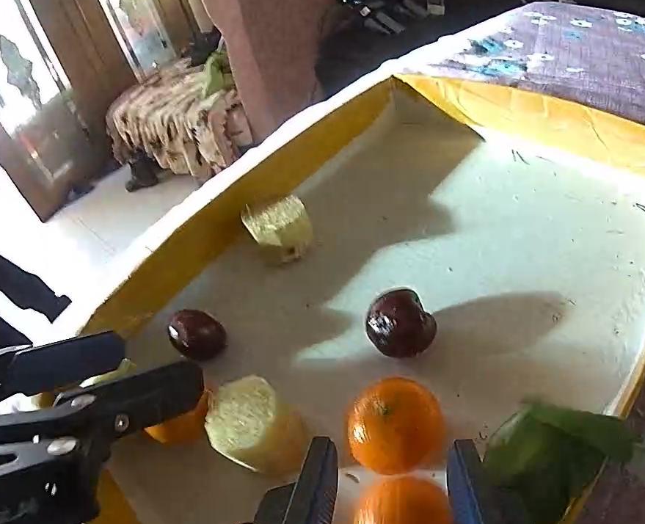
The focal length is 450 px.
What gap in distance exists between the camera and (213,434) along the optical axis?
0.156 m

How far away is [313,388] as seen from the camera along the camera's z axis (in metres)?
0.192

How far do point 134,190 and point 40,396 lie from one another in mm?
2344

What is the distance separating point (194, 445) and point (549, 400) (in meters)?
0.156

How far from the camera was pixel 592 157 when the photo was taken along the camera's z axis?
0.237 m

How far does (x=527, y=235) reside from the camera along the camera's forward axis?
21.9 cm

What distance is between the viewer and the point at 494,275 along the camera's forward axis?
207mm

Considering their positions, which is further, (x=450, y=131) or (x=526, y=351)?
(x=450, y=131)

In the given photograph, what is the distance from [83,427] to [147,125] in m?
2.177

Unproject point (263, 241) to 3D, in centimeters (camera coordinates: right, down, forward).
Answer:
(-3.1, -1.1, 24.0)

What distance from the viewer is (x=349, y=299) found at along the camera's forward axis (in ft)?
0.732

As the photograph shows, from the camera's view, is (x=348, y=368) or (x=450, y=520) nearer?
(x=450, y=520)

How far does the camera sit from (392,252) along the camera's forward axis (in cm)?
23.8

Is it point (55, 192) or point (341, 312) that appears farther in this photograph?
point (55, 192)

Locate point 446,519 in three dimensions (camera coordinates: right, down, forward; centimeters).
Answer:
(3.6, 7.7, 11.5)

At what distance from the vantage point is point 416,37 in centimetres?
119.6

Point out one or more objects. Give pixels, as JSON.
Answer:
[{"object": "green leaf", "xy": [549, 453]}]

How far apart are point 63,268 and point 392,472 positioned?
2.331 metres
